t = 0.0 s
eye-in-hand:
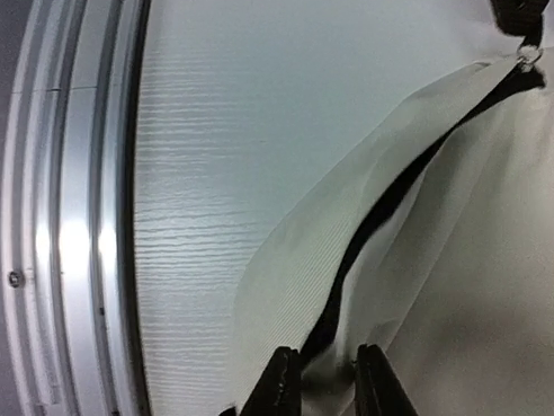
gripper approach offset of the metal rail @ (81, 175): 115 millimetres.
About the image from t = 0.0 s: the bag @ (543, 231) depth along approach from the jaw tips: 136 millimetres.
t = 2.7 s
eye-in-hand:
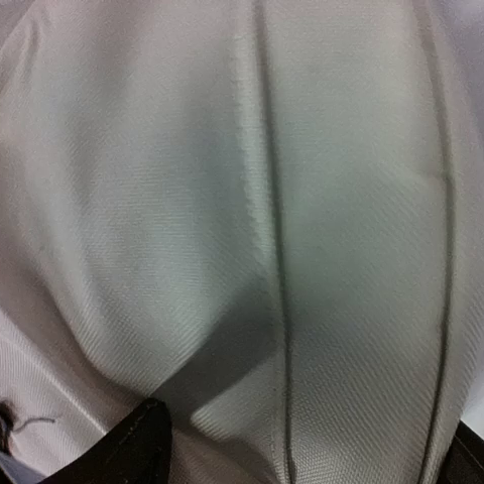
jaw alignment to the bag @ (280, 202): 5 millimetres left, 55 millimetres up.
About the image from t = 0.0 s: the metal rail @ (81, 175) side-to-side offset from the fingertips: 152 millimetres left.
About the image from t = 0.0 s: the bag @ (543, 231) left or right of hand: Right.
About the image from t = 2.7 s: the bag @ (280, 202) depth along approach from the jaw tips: 29 millimetres.
